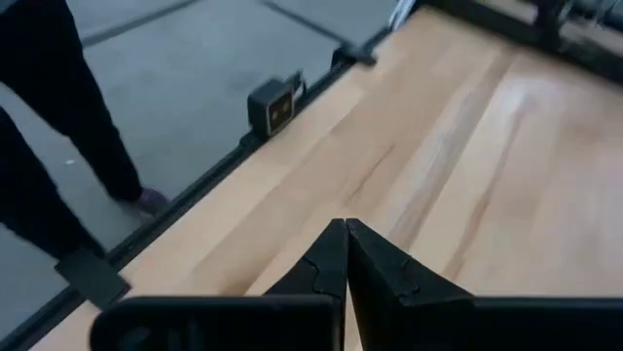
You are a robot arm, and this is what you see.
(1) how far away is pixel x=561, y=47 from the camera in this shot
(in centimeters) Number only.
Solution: 51.6
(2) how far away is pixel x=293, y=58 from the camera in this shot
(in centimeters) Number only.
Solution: 188.6
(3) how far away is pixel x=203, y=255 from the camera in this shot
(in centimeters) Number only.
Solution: 27.1
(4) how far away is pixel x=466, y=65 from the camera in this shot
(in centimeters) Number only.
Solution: 49.4
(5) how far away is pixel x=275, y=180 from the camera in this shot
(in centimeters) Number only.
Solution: 32.5
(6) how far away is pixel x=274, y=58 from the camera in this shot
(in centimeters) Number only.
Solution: 185.8
